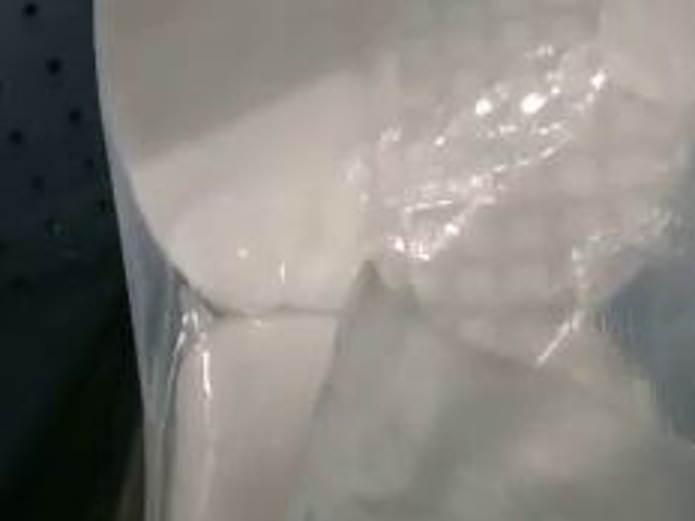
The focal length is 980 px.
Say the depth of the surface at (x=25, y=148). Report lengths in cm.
It's about 39.7 cm away.
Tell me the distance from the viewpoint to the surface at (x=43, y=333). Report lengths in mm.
Around 429 mm.
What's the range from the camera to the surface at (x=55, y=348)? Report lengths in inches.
Depth: 16.7 in.
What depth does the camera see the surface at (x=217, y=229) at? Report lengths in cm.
Approximately 11.6 cm.
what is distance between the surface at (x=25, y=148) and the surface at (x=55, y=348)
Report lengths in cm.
Somewhere around 8.8 cm.
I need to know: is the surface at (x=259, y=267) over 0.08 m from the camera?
Yep.
